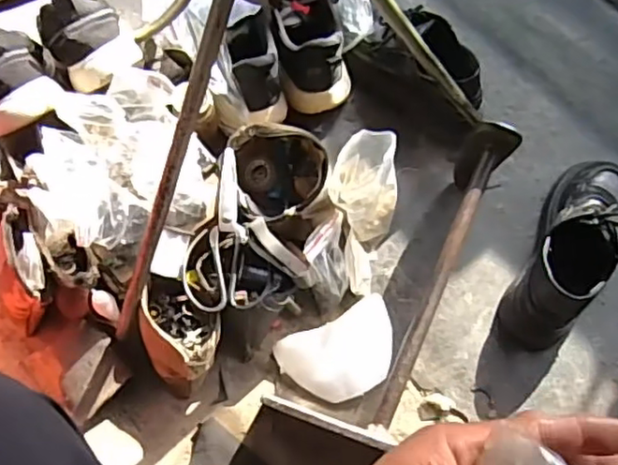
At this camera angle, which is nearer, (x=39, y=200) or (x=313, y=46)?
(x=39, y=200)

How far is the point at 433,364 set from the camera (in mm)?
707

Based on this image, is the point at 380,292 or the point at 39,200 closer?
the point at 39,200

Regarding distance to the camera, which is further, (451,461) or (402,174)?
(402,174)

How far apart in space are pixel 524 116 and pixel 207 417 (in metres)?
0.542

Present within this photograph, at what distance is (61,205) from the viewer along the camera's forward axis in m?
0.629

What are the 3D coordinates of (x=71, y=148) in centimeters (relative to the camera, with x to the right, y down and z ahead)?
(-24.2, -8.5, 64.3)

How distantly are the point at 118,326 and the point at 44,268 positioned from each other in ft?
0.333

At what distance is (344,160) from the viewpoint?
0.733m

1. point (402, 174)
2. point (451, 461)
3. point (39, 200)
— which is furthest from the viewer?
point (402, 174)

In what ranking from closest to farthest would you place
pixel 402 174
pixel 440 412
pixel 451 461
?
pixel 451 461 < pixel 440 412 < pixel 402 174

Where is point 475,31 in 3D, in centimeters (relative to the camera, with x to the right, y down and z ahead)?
(22.8, -27.5, 86.4)

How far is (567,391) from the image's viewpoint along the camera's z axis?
0.701 m

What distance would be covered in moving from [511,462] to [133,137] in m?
0.497

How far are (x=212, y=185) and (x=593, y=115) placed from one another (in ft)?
1.656

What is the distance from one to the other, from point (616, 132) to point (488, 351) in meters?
0.341

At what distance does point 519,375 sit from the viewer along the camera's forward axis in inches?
27.88

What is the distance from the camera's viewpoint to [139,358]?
0.677 m

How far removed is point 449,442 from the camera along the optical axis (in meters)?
0.282

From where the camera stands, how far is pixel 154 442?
662 millimetres

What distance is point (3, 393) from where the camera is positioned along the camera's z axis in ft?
1.002

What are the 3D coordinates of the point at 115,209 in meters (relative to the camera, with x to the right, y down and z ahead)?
(-0.192, -0.023, 0.628)

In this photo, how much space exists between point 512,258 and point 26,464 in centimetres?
60.0
